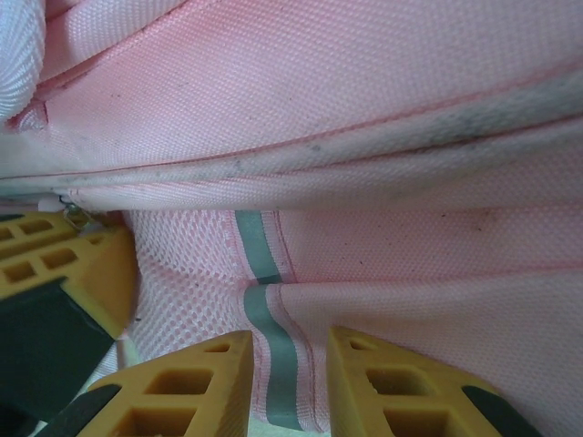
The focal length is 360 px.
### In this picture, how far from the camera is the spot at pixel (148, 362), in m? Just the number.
0.073

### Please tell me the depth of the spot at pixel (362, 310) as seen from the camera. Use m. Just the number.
0.079

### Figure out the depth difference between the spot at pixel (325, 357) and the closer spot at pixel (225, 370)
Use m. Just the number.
0.021

